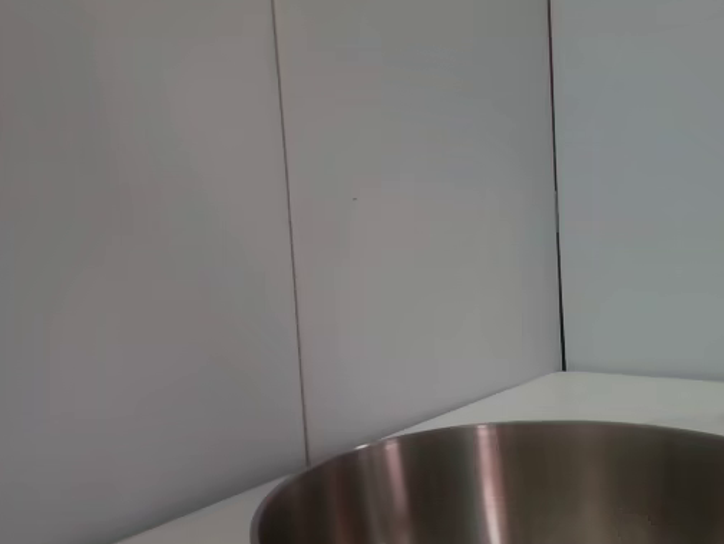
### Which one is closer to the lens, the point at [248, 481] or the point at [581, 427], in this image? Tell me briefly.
Should be the point at [581, 427].

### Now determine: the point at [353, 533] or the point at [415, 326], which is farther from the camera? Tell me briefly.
The point at [415, 326] lies farther out.

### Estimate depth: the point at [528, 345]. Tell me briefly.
It's about 923 millimetres away.

